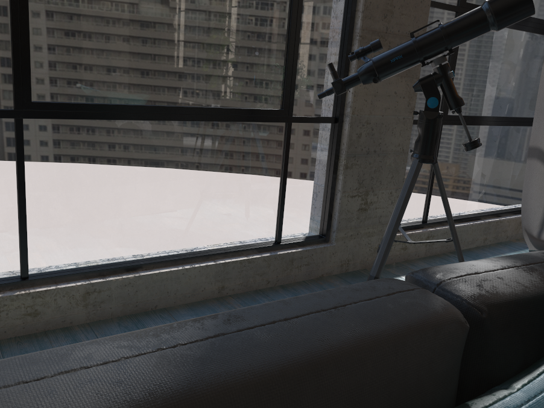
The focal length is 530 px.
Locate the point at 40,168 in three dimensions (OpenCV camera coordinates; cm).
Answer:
(-84, -13, 196)

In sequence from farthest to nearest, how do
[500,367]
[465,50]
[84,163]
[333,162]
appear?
[465,50], [333,162], [84,163], [500,367]

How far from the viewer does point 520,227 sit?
3.77m

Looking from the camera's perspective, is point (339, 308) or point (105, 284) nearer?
point (339, 308)

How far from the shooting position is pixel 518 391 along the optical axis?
0.84m

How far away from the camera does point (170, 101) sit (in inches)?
85.3

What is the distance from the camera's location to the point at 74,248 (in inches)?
82.8

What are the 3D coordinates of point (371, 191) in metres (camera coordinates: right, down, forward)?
(0.53, -0.07, 2.83)

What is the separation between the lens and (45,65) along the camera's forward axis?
188cm

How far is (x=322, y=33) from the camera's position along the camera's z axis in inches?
97.9

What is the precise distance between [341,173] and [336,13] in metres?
0.77

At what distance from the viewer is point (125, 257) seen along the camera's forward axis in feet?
7.32

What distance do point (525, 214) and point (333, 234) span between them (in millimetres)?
1539

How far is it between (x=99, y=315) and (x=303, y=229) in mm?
1078

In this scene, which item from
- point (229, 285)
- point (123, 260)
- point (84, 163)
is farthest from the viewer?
point (229, 285)

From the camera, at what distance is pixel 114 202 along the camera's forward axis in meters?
2.14

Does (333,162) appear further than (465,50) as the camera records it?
No

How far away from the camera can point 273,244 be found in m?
2.63

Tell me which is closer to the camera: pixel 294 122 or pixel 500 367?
pixel 500 367

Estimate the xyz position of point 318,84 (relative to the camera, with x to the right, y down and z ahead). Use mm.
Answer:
(220, -570, 2549)

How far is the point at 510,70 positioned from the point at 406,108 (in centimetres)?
102

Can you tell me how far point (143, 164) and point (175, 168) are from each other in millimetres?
141

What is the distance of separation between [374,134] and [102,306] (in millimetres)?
1544
